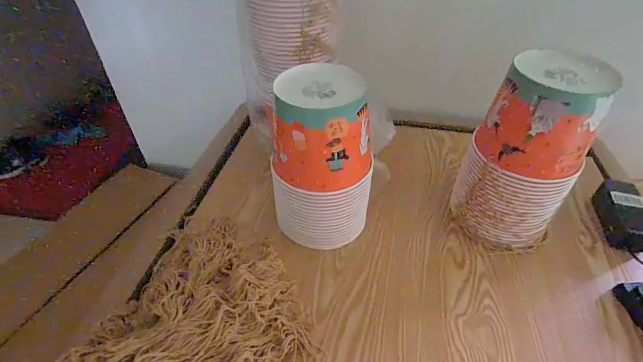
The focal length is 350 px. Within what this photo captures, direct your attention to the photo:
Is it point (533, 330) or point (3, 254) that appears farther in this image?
point (533, 330)

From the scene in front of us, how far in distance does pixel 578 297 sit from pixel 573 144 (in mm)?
243

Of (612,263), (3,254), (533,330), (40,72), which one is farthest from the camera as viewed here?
(612,263)

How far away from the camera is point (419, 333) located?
0.498 metres

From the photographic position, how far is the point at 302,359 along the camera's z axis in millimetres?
466

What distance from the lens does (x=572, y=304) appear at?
0.523 meters

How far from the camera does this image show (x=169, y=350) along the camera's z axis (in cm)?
42.3

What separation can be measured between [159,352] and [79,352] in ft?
0.348

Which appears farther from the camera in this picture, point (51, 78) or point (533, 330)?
point (533, 330)

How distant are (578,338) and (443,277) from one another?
0.191 metres

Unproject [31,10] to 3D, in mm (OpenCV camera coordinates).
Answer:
(-343, -201, 411)

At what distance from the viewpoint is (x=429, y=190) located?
2.294 feet

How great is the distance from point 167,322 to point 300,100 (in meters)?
0.330

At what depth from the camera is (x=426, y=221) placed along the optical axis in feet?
2.123

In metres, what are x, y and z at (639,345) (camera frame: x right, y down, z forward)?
(0.444, 0.230, 0.487)

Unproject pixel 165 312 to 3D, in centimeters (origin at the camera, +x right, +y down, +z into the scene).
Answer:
(-20.1, 17.0, 44.9)

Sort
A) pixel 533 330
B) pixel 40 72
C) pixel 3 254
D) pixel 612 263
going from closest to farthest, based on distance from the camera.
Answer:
1. pixel 3 254
2. pixel 40 72
3. pixel 533 330
4. pixel 612 263

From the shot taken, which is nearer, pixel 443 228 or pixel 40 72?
pixel 40 72

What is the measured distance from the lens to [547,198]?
0.522 m

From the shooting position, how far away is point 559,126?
18.08 inches

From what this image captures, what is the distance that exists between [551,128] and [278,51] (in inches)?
17.40

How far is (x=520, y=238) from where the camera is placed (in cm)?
59.7

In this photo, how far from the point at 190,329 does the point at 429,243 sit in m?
0.402
